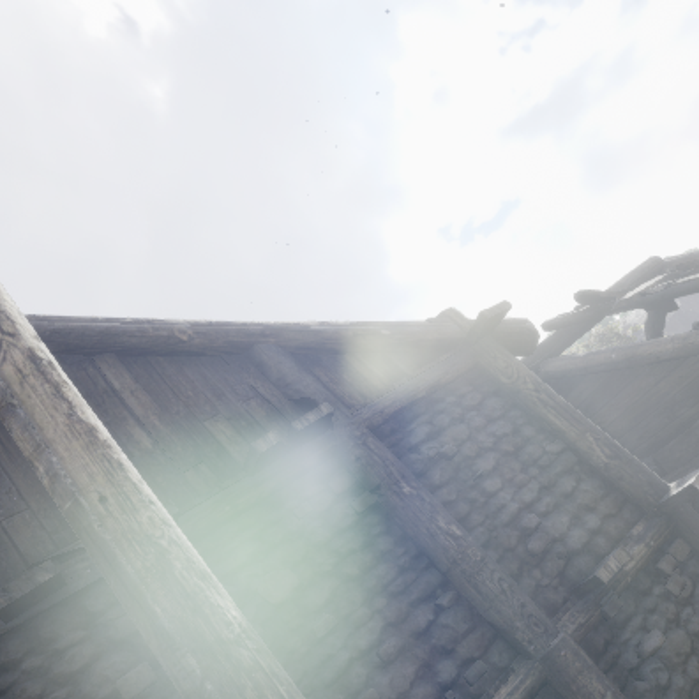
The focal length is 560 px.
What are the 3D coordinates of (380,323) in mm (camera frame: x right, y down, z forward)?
(385, -270, 7115)

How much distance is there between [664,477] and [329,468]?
7.04 m

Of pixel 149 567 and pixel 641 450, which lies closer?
pixel 149 567

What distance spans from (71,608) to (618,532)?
17.8ft

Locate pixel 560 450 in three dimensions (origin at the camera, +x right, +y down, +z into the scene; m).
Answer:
(2.47, 1.22, 6.51)

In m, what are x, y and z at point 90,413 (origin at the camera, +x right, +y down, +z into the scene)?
(-1.48, 0.39, 3.20)

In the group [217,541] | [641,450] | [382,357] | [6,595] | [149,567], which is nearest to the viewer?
[149,567]

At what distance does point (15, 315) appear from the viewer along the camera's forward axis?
3.50 m

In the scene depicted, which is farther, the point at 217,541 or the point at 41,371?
the point at 217,541

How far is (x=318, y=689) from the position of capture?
4371 millimetres

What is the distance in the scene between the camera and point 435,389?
672 centimetres

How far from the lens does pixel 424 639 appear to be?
479cm

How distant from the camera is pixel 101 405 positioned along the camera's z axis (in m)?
5.65

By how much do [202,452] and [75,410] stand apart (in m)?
2.56

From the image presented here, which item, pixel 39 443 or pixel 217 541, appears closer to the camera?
pixel 39 443

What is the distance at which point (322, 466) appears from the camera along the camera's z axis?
5.75 m

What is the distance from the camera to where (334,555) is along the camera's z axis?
517 centimetres

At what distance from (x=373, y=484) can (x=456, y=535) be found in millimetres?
957

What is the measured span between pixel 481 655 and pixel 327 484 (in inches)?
83.7

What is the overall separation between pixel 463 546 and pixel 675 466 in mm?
6130

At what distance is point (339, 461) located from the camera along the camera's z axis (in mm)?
5829

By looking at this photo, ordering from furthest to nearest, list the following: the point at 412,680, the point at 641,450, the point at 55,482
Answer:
the point at 641,450
the point at 412,680
the point at 55,482

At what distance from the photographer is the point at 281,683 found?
2434 mm
